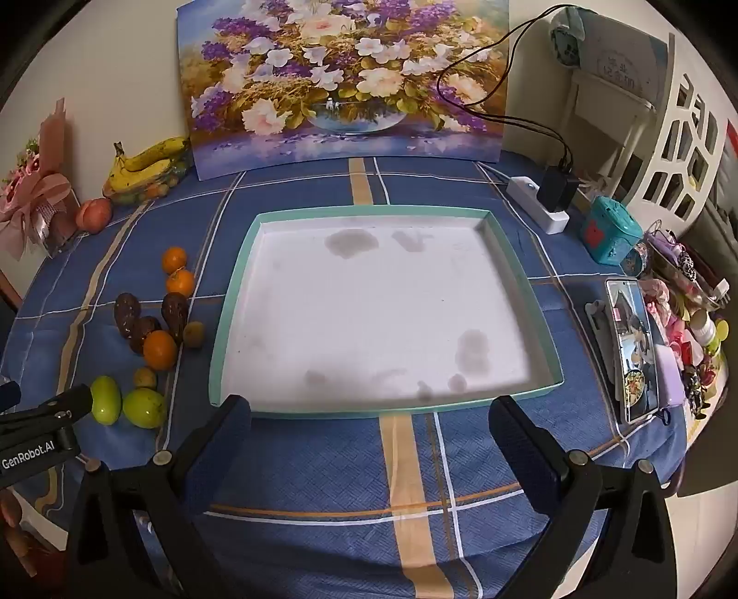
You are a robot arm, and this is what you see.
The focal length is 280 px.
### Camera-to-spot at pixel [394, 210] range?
31 cm.

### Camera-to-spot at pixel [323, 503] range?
17 cm.

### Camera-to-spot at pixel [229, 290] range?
24 cm.

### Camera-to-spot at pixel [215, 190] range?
39 cm.

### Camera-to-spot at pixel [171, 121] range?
36 cm.

